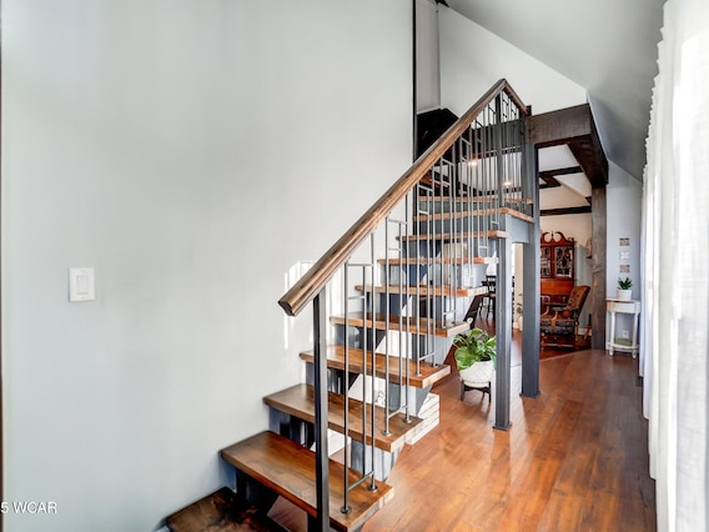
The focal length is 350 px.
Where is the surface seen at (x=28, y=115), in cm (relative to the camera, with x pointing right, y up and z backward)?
(-111, 51, -123)

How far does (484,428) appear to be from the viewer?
8.94 feet

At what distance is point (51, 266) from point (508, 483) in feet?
8.09

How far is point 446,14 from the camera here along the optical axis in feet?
13.7

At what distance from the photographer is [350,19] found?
2.54 metres

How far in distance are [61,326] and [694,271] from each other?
1.85 meters

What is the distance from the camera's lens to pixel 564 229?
7.05 metres

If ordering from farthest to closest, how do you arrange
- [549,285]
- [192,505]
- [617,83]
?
[549,285], [617,83], [192,505]

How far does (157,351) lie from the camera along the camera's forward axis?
1.55 metres

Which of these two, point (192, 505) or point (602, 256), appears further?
point (602, 256)

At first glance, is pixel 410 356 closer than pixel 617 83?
Yes

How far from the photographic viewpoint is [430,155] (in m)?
1.84

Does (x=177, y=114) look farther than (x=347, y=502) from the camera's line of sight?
Yes

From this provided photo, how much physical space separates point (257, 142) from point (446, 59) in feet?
11.2

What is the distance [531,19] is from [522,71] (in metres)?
0.74

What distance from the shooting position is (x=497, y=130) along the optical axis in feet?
10.3

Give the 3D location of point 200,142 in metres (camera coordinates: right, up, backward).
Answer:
(-0.73, 0.59, -1.69)

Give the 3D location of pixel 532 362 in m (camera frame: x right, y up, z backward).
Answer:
(1.71, -0.93, -3.34)

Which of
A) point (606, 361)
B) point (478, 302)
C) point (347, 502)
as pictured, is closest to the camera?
point (347, 502)

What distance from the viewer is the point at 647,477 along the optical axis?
2.06m

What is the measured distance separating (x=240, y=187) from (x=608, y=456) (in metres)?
2.88

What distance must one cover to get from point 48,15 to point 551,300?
760 centimetres

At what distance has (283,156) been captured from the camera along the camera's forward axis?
6.82ft
